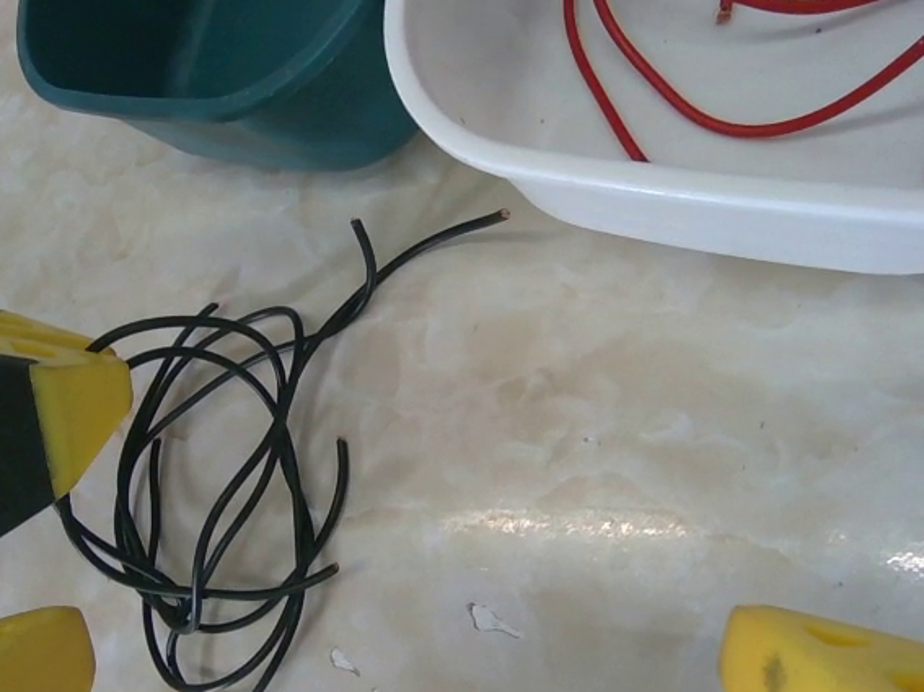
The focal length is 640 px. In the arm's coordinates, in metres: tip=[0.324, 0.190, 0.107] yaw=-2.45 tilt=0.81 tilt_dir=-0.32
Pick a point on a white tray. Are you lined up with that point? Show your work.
White tray: pixel (828, 196)
Where the gripper would land if it went straight down: (572, 588)
Gap right in the picture ~ 0.062 m
Gap up in the picture ~ 0.069 m
Picture right, in the arm's axes = (cos(yaw), sin(yaw)) = (cos(-2.45), sin(-2.45)) = (-0.770, -0.638)
Picture up, in the arm's axes = (-sin(yaw), cos(yaw)) = (0.638, -0.770)
Move = gap right * picture right + gap up * picture up = 0.062 * (-0.770, -0.638) + 0.069 * (0.638, -0.770) = (-0.004, -0.093) m
New position = tip + move = (0.324, 0.190) + (-0.004, -0.093) = (0.320, 0.097) m
Distance to move = sqrt((-0.004)**2 + (-0.093)**2) = 0.093 m
Lined up (within 0.02 m)? 0.093 >= 0.02, so no
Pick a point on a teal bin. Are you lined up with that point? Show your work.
Teal bin: pixel (263, 82)
Where the gripper would land if it went straight down: (572, 588)
Gap right in the picture ~ -0.056 m
Gap up in the picture ~ 0.130 m
Picture right, in the arm's axes = (cos(yaw), sin(yaw)) = (cos(-2.45), sin(-2.45)) = (-0.770, -0.638)
Picture up, in the arm's axes = (-sin(yaw), cos(yaw)) = (0.638, -0.770)
Move = gap right * picture right + gap up * picture up = -0.056 * (-0.770, -0.638) + 0.130 * (0.638, -0.770) = (0.126, -0.064) m
New position = tip + move = (0.324, 0.190) + (0.126, -0.064) = (0.450, 0.126) m
Distance to move = sqrt(0.126**2 + (-0.064)**2) = 0.141 m
Lined up (within 0.02 m)? 0.141 >= 0.02, so no
